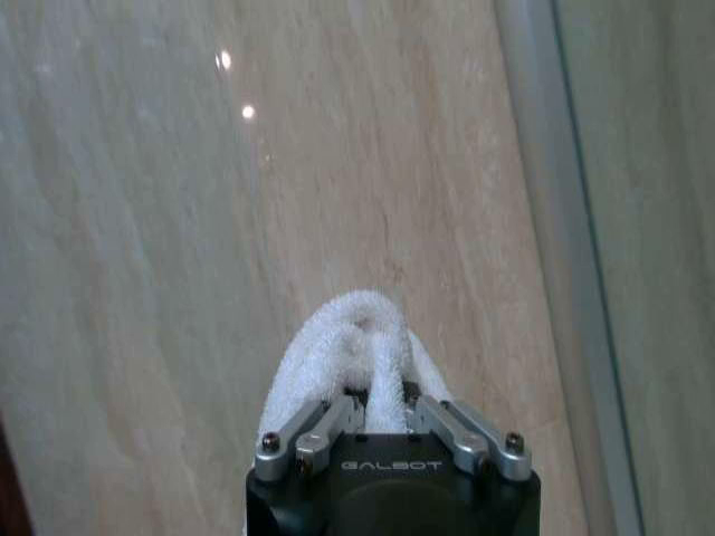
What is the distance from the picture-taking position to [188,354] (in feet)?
1.02

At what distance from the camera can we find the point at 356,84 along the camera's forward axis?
0.32m

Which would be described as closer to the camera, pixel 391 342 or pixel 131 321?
pixel 391 342

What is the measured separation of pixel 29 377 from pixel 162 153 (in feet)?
0.58

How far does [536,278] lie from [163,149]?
13.39 inches

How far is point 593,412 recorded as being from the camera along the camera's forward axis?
304mm

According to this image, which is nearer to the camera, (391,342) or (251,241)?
(391,342)

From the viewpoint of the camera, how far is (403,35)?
31.9 centimetres

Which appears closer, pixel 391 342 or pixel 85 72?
pixel 391 342

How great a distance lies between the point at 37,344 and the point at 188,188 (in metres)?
0.16

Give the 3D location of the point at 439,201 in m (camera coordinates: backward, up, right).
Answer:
(-0.327, 0.049, 0.072)

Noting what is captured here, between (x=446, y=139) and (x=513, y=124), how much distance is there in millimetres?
64

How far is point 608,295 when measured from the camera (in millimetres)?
280

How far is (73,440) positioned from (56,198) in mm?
153

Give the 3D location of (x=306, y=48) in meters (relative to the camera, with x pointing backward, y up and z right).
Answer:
(-0.311, 0.146, -0.046)

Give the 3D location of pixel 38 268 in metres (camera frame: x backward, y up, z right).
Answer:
(-0.297, 0.003, -0.265)

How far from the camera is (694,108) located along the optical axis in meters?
0.34

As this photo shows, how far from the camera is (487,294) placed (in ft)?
1.10

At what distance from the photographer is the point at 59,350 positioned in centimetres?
30.1

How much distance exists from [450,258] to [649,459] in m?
0.20

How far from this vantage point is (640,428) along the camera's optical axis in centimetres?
28.8
